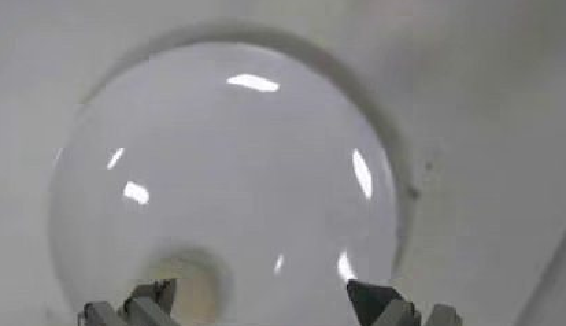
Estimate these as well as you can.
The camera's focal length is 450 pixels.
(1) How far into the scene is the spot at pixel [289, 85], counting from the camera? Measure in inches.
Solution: About 15.8 in.
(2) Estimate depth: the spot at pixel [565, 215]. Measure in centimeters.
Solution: About 45.5 cm.
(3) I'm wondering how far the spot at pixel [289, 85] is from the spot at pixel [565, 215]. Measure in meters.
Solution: About 0.297 m, straight-line.
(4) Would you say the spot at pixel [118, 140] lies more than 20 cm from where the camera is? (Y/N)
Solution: Y
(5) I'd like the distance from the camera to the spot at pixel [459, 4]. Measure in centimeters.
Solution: 43.5 cm, roughly.
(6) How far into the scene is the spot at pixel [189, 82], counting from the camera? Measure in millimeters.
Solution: 395 mm, roughly.
